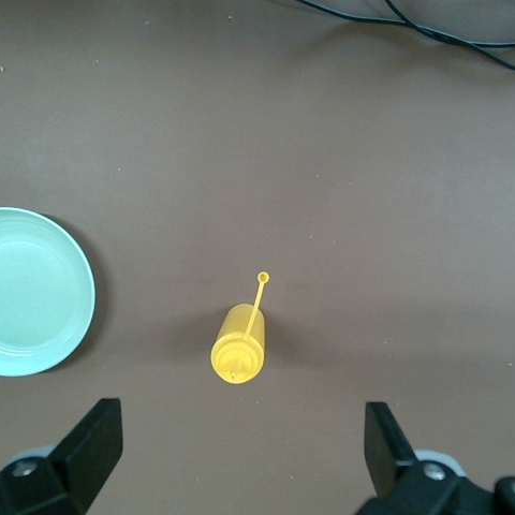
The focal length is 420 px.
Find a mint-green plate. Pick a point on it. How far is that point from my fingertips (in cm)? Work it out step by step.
Where the fingertips would meet: pixel (246, 410), depth ≈ 16.4 cm
Mint-green plate: pixel (12, 287), depth ≈ 49.8 cm
Ahead = object depth - fingertip depth = 49.8 - 16.4 = 33.4 cm
Right of the fingertips ≈ -30.5 cm
Down from the fingertips ≈ -2.6 cm
Distance = √(ahead² + right² + down²) = √(33.4² + (-30.5)² + (-2.6)²) = 45.3 cm
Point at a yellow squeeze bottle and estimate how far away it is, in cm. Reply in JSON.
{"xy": [239, 346], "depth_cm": 36.5}
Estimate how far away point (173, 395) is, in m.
0.520
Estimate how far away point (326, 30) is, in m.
0.486
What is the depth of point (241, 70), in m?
0.488
